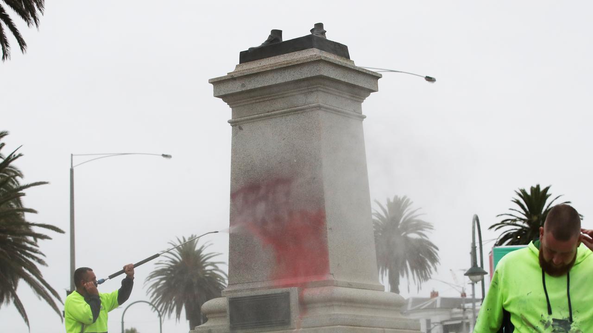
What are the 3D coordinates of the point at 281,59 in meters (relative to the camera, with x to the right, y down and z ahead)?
(-0.16, -1.14, 11.03)

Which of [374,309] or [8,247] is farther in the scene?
[8,247]

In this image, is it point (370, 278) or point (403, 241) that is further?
point (403, 241)

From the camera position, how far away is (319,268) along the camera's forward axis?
34.0 feet

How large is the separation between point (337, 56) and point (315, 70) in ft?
2.13

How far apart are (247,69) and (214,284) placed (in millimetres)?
52337

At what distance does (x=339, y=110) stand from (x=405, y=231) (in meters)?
28.3

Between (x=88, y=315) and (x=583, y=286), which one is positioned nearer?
(x=583, y=286)

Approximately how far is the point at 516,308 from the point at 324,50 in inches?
247

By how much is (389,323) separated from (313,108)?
7.68ft

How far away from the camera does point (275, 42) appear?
37.3ft

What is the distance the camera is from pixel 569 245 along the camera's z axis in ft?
16.1

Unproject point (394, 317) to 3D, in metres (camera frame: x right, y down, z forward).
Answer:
(1.01, 1.55, 10.59)

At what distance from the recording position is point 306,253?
10484 mm

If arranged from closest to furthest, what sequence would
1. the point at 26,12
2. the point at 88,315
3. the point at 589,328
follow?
the point at 589,328 < the point at 88,315 < the point at 26,12

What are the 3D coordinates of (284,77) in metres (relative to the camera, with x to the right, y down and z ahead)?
(-0.12, -0.94, 10.83)

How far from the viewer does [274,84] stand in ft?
35.7

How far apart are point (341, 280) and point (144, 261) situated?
200 centimetres

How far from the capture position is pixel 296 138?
1077 centimetres

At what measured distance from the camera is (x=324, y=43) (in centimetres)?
1120

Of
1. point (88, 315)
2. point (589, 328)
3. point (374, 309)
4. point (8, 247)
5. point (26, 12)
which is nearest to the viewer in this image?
point (589, 328)

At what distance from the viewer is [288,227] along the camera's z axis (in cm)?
1064

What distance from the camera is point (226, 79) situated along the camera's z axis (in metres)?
11.2
